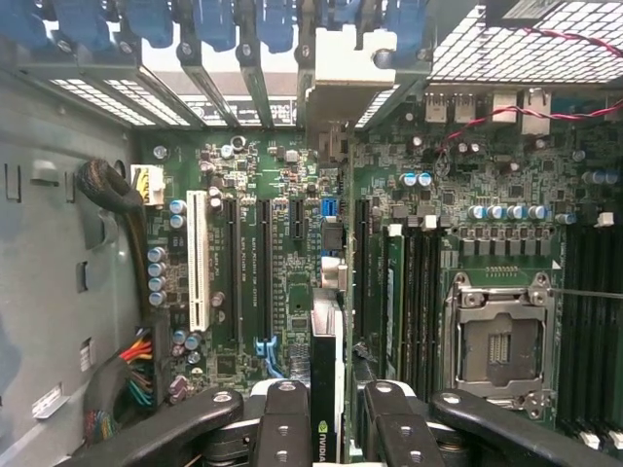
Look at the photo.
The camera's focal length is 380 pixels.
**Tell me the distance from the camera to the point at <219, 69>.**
About 0.139m

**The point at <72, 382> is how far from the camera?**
About 0.175m

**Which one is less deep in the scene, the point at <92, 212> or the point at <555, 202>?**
The point at <92, 212>

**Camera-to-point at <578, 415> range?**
About 0.261m

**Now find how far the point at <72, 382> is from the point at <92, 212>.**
About 0.082m

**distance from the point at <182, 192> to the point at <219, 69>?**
About 0.116m

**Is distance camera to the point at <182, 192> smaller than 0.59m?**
Yes

